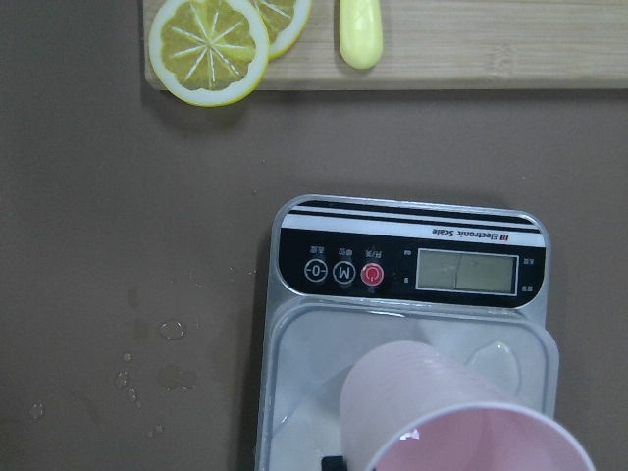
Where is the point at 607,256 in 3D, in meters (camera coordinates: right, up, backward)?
(0.172, -0.011, -0.267)

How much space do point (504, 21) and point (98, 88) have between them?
22.0 centimetres

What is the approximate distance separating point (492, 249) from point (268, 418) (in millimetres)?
142

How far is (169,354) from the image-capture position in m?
0.249

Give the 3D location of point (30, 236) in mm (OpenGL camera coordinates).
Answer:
(-151, 1, -243)

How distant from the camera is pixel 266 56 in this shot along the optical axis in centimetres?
22.4

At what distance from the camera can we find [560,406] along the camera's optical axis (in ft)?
0.873

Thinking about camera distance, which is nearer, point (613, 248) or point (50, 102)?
point (50, 102)

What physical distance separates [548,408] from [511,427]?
0.155 feet

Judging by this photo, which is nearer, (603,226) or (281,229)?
(281,229)

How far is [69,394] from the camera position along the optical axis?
9.66 inches

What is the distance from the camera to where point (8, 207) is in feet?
0.792

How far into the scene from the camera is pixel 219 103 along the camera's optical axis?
22.7 centimetres

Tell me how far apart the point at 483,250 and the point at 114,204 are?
0.198 m

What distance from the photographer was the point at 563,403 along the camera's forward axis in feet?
0.873

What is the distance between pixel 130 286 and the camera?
24.7 centimetres

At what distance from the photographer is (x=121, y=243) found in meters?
0.246

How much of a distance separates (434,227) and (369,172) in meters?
0.048

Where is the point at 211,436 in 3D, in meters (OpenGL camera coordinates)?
(-0.057, -0.109, -0.251)

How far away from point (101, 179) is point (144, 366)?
10.4 cm

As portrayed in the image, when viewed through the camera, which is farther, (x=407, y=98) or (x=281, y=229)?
(x=407, y=98)
